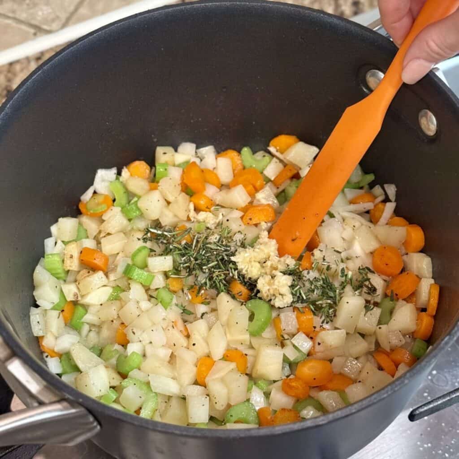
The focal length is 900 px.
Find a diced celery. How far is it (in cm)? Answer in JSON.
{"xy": [138, 274], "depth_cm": 53.1}
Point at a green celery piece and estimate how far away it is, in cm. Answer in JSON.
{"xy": [259, 316], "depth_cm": 50.8}
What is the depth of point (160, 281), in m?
0.535
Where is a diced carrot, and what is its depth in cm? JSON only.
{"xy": [314, 371], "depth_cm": 49.6}
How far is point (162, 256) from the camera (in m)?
0.540
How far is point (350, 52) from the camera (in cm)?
51.6
